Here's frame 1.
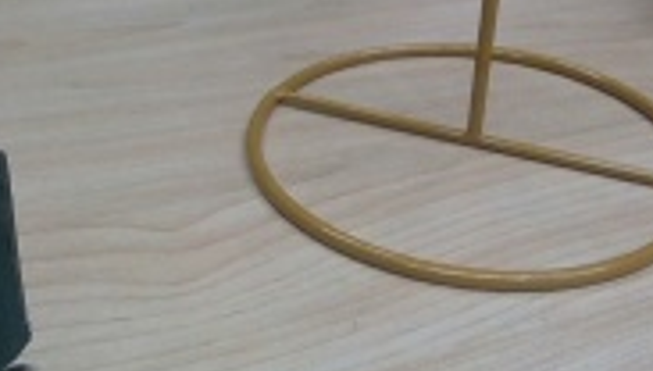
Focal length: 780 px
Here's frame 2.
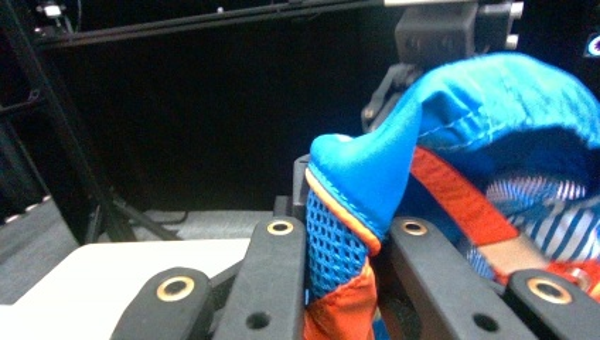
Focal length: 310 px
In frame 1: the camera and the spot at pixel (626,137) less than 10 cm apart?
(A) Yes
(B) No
(B) No
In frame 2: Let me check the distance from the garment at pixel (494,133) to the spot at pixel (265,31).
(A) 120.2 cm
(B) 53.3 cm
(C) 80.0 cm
(A) 120.2 cm
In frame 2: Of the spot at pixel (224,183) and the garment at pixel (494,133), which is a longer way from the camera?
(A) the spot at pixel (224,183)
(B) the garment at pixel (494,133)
(A) the spot at pixel (224,183)
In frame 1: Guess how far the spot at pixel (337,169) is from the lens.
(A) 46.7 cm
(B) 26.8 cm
(B) 26.8 cm
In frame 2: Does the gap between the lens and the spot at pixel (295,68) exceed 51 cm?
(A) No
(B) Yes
(B) Yes
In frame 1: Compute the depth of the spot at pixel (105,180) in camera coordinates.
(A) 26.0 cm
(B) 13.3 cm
(A) 26.0 cm
